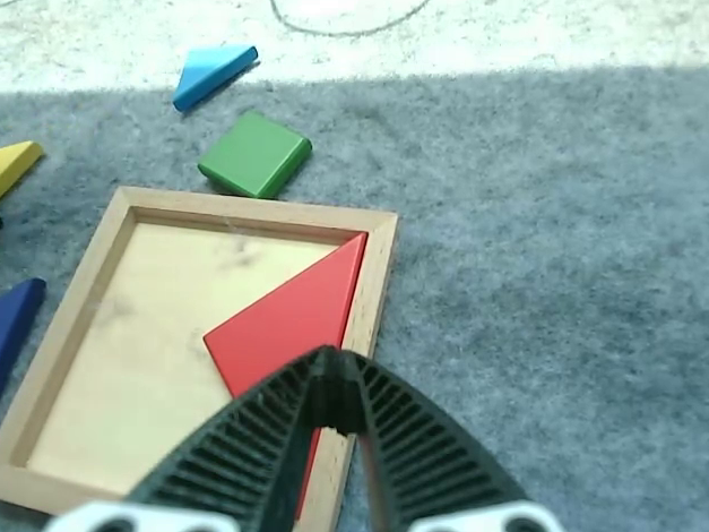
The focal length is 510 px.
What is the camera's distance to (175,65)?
0.853 feet

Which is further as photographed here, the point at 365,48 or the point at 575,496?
the point at 365,48

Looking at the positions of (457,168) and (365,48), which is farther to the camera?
(365,48)

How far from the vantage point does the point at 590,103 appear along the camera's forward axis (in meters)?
0.203

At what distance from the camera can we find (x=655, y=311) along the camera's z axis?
6.31 inches

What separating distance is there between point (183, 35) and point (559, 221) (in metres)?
0.212

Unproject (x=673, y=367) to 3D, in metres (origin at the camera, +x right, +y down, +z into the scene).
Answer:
(0.097, 0.031, 0.153)

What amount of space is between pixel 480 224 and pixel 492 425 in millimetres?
71

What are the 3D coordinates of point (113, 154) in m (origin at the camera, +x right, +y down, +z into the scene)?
(-0.110, -0.051, 0.239)

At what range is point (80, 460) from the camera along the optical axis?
17.3cm

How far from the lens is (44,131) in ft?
0.833

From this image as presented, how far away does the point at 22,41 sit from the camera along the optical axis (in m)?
0.292

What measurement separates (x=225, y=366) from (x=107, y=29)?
0.217m

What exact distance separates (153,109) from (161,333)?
4.66 inches

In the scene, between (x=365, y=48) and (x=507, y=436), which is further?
(x=365, y=48)

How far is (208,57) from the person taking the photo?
0.804 feet

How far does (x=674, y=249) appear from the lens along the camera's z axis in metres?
0.168

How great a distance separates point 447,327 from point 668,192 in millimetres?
93

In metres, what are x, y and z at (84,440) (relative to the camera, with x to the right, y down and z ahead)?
(-0.091, 0.059, 0.176)

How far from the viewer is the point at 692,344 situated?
15.4cm

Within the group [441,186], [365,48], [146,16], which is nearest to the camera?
[441,186]

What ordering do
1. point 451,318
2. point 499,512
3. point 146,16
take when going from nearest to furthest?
1. point 499,512
2. point 451,318
3. point 146,16
